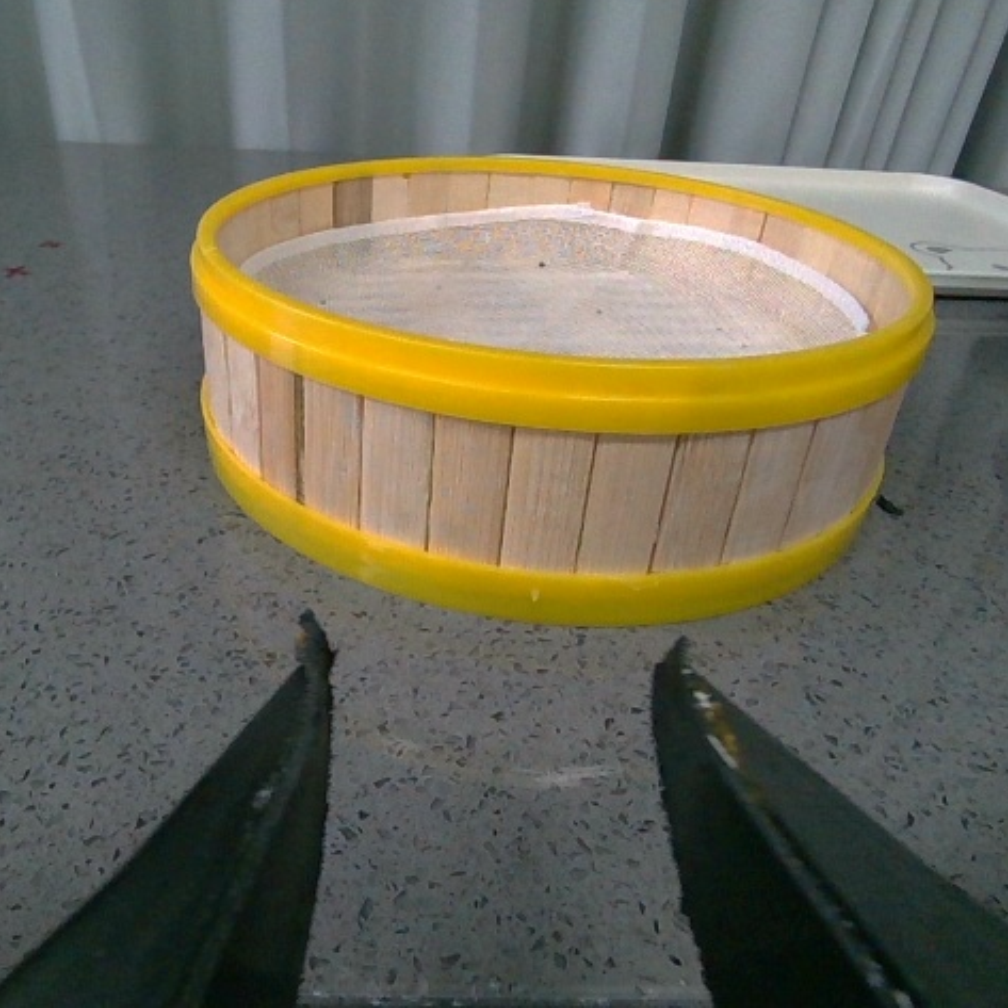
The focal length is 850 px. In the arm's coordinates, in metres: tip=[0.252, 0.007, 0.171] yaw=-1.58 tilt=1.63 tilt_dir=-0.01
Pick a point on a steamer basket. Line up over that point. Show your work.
Steamer basket: at (484, 476)
Spot straight below the gripper: (454, 1001)
Error right in the picture: about 0.009 m
Error up in the picture: about 0.089 m
Picture right, in the arm's axes = (cos(yaw), sin(yaw)) = (cos(-1.58), sin(-1.58)) = (-0.009, -1.000)
Picture up, in the arm's axes = (-sin(yaw), cos(yaw)) = (1.000, -0.009)
Move = error right * picture right + error up * picture up = 0.009 * (-0.009, -1.000) + 0.089 * (1.000, -0.009) = (0.089, -0.010) m
Goal = tip + move = (0.252, 0.007) + (0.089, -0.010) = (0.341, -0.003) m
Length of the move = sqrt(0.089^2 + (-0.010)^2) = 0.090 m
Already lined up (within 0.02 m)? 0.090 >= 0.02, so no
